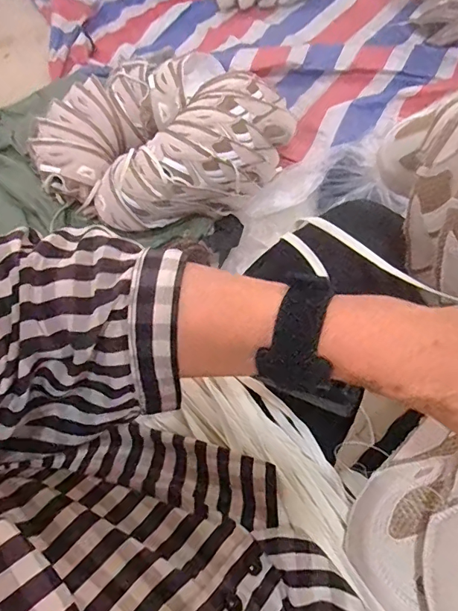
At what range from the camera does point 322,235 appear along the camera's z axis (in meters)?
0.446

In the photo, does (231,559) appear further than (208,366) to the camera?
Yes

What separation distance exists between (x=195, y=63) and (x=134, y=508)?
1062mm

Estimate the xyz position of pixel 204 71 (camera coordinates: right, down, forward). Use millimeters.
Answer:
(-59, -564, 1084)

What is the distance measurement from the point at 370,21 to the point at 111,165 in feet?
2.731

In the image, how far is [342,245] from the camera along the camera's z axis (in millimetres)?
445

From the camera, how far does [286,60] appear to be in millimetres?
1119

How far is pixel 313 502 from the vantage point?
1.009 feet

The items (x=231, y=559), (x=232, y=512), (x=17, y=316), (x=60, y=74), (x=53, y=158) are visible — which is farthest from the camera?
(x=60, y=74)

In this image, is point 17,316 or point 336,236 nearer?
point 17,316

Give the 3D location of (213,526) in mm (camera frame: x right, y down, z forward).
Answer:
(-9, 133, 273)

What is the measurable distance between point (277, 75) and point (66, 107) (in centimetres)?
51.9

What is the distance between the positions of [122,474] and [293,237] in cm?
26.3

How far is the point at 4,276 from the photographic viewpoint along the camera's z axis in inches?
8.73

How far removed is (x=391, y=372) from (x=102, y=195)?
809 millimetres

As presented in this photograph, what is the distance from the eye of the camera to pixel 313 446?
1.238 ft

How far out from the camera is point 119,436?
1.161ft

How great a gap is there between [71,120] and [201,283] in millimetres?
837

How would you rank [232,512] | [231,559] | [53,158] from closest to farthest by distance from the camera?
[231,559] < [232,512] < [53,158]

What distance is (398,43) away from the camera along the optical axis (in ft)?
3.761

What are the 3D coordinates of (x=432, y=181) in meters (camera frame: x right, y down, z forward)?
(0.142, -0.086, 0.314)

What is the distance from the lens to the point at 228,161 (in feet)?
2.811

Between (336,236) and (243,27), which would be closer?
(336,236)
